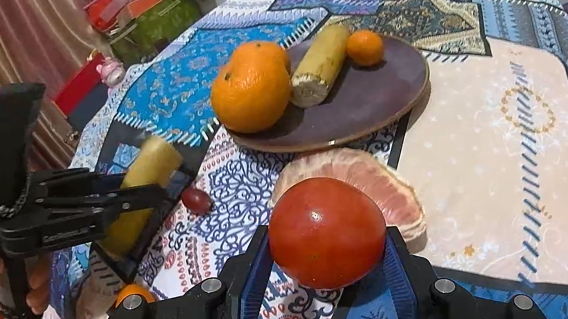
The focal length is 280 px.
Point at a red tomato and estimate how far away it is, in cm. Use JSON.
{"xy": [327, 230], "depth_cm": 9.4}
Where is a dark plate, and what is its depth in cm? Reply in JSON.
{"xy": [366, 98], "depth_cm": 22.6}
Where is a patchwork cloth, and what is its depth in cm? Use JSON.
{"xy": [531, 166], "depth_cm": 15.8}
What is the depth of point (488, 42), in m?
0.25
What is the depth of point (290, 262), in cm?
9.9
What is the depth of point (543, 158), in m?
0.16
